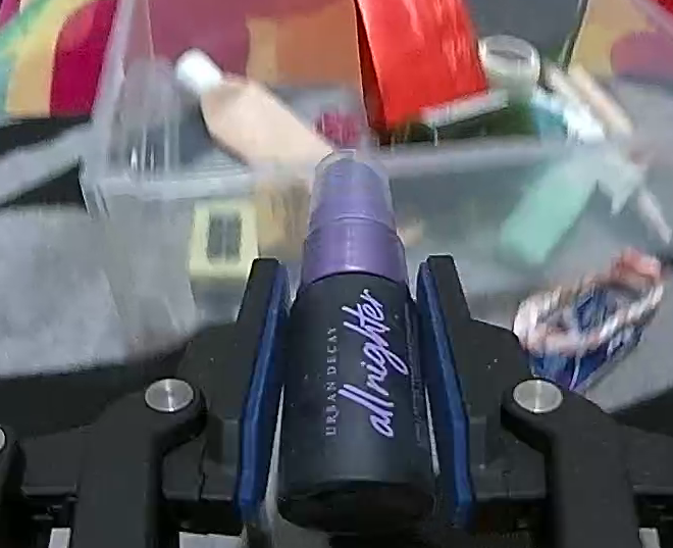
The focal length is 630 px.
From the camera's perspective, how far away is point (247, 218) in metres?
0.18

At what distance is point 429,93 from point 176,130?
0.12m

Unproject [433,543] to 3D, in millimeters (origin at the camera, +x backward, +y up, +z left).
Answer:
(-172, -81, -27)

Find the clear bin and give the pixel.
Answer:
(153, 114)

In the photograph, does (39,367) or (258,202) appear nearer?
(258,202)

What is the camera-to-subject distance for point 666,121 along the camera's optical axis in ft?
0.89

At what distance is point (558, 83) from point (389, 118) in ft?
0.40

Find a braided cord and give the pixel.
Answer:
[581,318]

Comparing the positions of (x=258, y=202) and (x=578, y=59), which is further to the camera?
(x=578, y=59)

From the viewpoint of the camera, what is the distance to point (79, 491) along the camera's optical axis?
6.6 centimetres

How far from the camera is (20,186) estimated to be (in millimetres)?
245

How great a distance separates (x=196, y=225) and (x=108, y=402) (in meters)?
0.07

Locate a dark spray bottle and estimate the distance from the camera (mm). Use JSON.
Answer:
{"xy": [354, 359], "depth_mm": 99}

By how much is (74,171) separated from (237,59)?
10.3cm

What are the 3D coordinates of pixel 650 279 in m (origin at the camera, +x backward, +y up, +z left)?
(-0.229, -0.007, -0.124)

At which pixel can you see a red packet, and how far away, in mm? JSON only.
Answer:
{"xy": [408, 2], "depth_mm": 268}

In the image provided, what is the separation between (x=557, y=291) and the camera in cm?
23.3

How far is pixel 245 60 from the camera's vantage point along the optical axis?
302mm

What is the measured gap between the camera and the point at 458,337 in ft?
0.31

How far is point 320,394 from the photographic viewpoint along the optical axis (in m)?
0.10

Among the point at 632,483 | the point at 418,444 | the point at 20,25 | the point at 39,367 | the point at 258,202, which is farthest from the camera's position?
the point at 20,25
